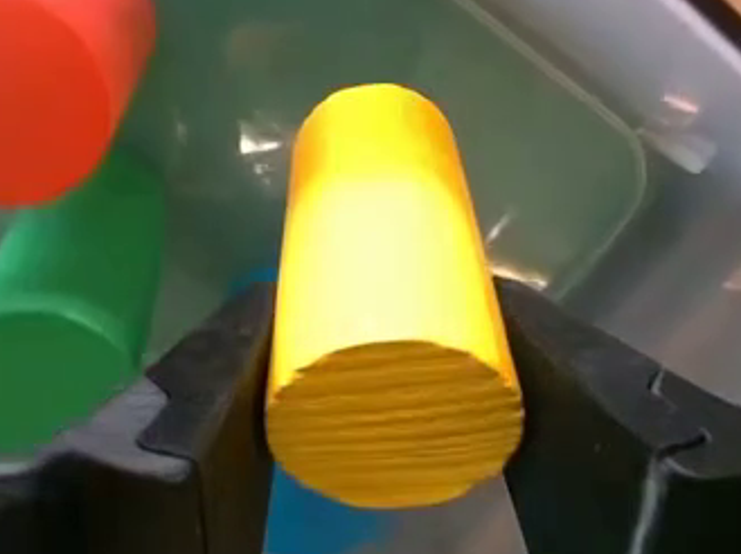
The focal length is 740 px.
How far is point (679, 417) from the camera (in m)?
0.07
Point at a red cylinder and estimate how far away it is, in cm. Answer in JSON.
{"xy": [12, 70], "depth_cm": 9.6}
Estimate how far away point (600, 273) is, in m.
0.20
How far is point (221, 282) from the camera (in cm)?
18.4
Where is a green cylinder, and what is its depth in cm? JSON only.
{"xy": [52, 307], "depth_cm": 11.3}
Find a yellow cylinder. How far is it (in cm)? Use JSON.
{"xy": [386, 300], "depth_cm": 8.2}
